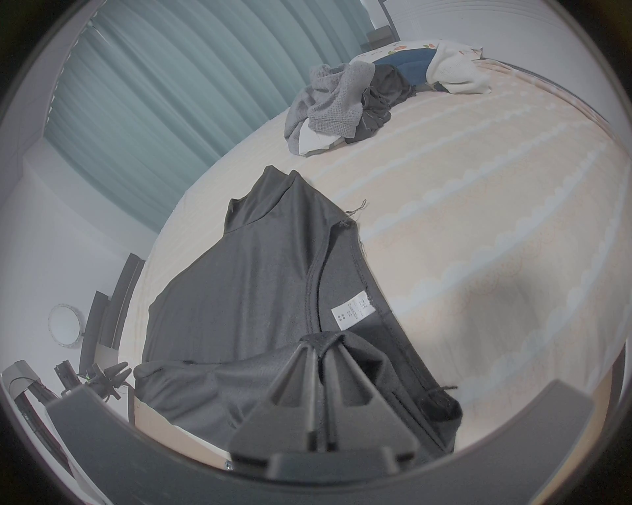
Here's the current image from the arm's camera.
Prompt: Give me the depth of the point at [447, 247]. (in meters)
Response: Approx. 0.120 m.

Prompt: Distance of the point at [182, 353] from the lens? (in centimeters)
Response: Approx. 21.4 cm.

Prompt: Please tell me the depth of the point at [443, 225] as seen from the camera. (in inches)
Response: Approx. 5.1 in.

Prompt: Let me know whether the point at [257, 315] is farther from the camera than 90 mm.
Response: Yes.

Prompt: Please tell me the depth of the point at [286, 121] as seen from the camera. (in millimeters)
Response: Approx. 351 mm.

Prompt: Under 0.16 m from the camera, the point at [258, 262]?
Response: No.

